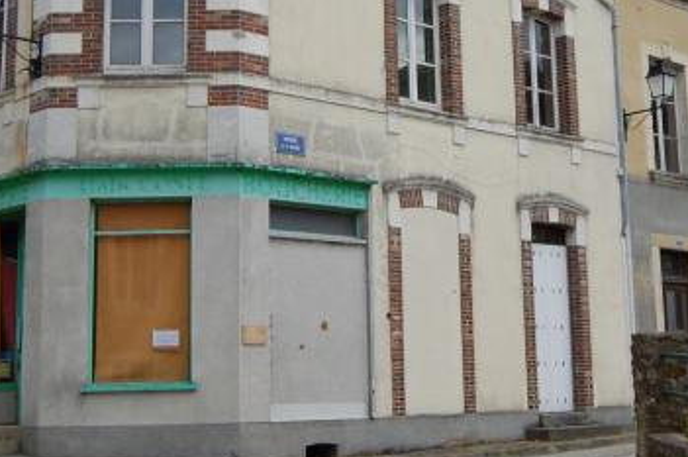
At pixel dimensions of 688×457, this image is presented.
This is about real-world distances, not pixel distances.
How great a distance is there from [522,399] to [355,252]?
3.35 metres

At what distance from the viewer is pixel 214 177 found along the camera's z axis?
1382 centimetres

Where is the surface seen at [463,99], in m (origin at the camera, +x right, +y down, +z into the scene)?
(1.58, -1.71, 16.58)

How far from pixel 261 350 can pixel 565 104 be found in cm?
672

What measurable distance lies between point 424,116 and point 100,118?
166 inches

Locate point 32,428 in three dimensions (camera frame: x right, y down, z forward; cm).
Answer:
(-324, 207, 1363)

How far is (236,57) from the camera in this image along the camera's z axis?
14.1 metres

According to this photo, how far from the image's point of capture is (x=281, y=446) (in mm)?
13936

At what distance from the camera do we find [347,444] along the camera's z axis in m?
14.6

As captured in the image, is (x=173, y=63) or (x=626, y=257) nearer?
(x=173, y=63)

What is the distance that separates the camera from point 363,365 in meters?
14.9

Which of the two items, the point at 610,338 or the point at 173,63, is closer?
the point at 173,63

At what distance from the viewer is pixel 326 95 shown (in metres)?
14.9

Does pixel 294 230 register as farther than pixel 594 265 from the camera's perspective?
No

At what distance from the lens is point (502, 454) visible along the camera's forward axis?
15.1 metres

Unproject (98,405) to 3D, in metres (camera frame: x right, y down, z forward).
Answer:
(-2.55, 1.83, 13.61)

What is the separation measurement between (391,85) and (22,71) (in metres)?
4.41

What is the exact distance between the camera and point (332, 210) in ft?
49.2

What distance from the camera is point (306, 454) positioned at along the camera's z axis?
563 inches

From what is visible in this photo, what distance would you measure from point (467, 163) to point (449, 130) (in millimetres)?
512

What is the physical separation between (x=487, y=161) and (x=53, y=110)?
5.80 meters
